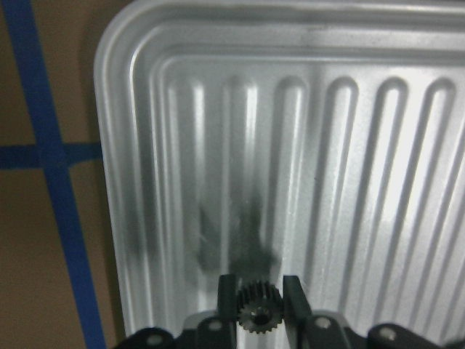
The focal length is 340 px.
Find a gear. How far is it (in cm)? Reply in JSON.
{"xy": [259, 298], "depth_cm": 14.2}
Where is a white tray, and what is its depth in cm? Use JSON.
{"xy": [283, 137], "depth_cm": 13.9}
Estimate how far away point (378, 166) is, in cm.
14.7
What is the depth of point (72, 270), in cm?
15.5
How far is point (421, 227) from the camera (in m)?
0.16
